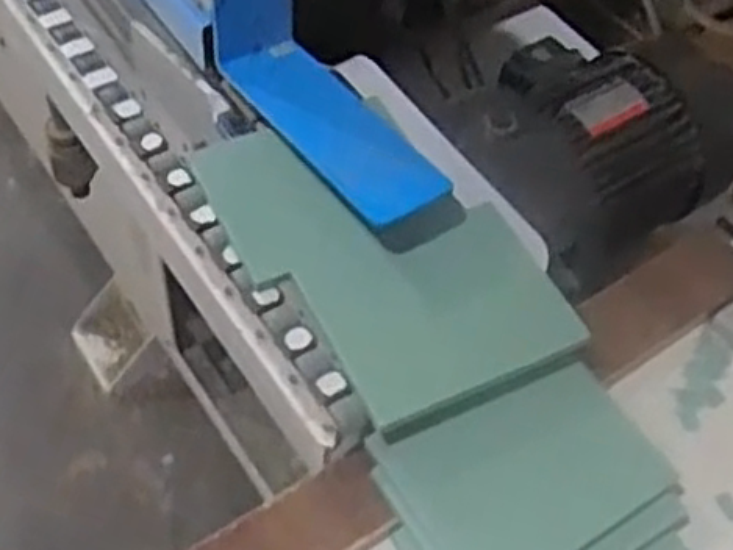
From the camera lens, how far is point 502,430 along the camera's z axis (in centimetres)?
81.8

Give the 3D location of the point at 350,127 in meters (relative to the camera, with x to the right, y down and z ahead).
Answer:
(-0.014, -0.129, 0.912)

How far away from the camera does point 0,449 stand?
1763 mm

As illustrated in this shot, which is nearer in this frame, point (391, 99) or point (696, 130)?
point (391, 99)

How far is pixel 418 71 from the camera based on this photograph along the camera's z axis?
3.881 ft

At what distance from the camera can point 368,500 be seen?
0.802 meters

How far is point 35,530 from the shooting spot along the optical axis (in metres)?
1.688

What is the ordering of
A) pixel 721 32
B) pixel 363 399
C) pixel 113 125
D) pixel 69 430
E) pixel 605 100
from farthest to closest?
pixel 721 32 > pixel 69 430 > pixel 605 100 > pixel 113 125 > pixel 363 399

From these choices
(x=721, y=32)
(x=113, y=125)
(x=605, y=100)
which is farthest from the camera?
(x=721, y=32)

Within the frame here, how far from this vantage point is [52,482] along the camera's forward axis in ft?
5.644

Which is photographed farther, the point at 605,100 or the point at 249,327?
the point at 605,100

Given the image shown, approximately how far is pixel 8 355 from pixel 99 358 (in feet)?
1.071

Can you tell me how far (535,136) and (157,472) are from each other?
100.1 centimetres

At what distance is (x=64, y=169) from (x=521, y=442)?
70.0cm

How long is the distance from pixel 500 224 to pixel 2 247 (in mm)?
1431

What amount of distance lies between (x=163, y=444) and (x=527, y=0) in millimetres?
923

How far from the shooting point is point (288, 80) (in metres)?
0.943

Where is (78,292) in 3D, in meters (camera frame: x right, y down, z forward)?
(-0.562, 0.035, 2.050)

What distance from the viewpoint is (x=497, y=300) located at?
33.62 inches

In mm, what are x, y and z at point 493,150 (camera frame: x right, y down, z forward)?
(120, -118, 988)

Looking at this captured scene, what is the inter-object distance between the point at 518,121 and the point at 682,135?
197 mm

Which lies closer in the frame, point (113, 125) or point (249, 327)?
point (249, 327)

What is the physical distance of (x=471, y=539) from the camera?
778mm
